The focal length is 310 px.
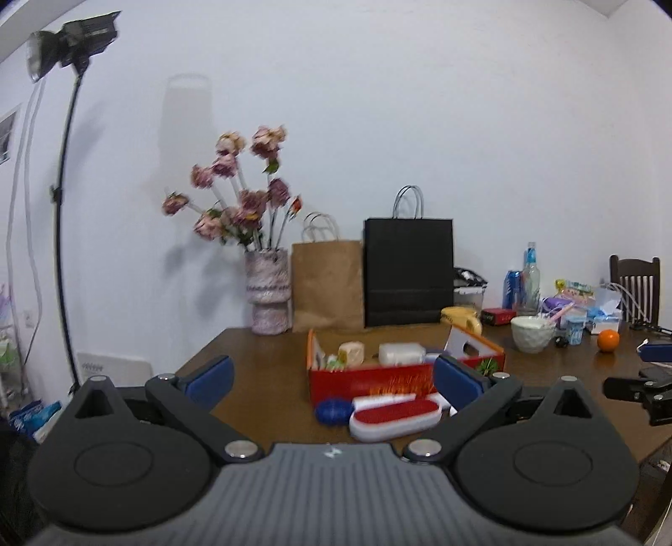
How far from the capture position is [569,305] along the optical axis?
627 mm

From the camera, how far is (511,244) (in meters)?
0.968

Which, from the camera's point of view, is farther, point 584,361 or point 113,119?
point 113,119

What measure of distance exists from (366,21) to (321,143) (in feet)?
1.847

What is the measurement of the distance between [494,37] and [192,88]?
122.1 centimetres

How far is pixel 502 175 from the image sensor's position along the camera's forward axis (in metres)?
0.941

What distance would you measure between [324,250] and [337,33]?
812mm

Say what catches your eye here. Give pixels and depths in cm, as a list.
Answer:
- blue ball (332, 410): 41.5 cm
- brown paper bag (328, 285): 91.2 cm
- red cardboard box (403, 376): 45.4 cm
- black paper bag (408, 271): 86.7 cm
- red-and-white lint brush (395, 416): 38.3 cm

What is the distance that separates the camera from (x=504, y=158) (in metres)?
0.934

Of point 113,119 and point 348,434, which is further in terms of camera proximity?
point 113,119

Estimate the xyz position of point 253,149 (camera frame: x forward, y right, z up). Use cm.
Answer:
(63.6, -18.0, 29.0)

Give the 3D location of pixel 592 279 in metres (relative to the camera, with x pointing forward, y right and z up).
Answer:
(0.984, 1.076, 0.003)

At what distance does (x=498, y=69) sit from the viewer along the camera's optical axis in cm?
89.3

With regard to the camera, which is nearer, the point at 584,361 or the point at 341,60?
the point at 584,361

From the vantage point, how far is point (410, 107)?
0.916 m

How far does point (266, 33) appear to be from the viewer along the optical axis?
2.875ft

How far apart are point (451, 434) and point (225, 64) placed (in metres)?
1.240

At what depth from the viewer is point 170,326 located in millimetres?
993
